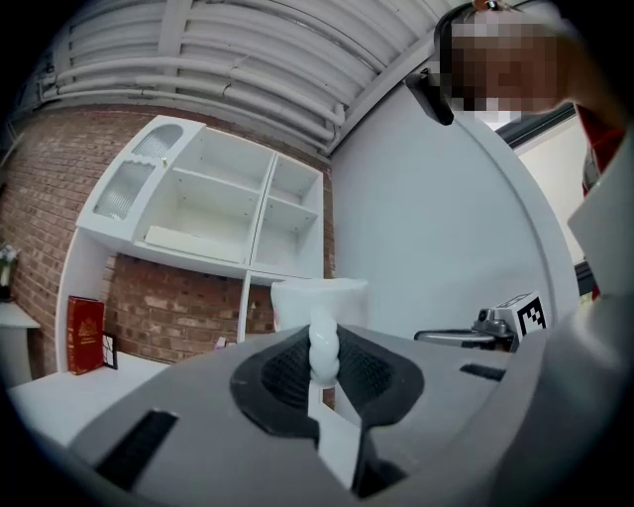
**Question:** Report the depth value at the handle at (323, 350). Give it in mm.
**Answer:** It's 92mm away.

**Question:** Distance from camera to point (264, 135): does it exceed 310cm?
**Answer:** no

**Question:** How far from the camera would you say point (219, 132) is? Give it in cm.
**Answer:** Estimated at 59.8cm.

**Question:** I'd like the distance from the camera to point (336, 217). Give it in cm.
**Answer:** Point (336, 217) sits about 132.9cm away.

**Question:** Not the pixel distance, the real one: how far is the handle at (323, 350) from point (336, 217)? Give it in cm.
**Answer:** Roughly 130.6cm in a straight line.

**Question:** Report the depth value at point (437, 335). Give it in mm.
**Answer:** Somewhere near 159mm.

